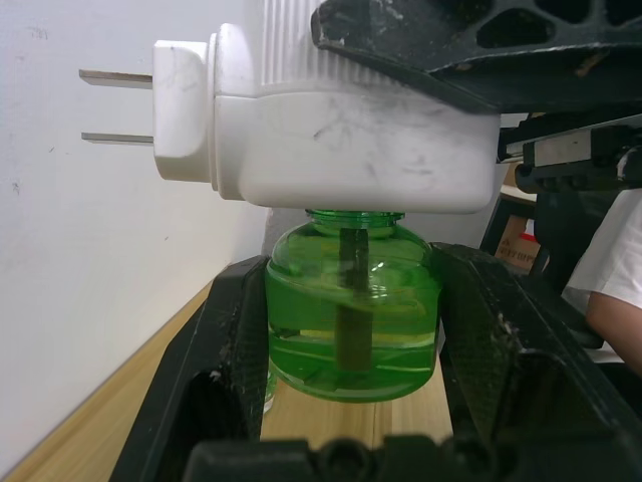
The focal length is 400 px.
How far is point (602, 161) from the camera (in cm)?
10.2
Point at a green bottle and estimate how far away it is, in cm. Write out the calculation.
Position in the image: (337, 350)
Edge pixels: (268, 306), (436, 306)
Size in pixels = 436 - 268 = 168 px
Actual size ~ 3.6 cm
Depth = focal length * actual size / size in pixels = 400 * 3.6 / 168 = 8.6 cm
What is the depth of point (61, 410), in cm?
30.3
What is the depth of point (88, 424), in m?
0.302
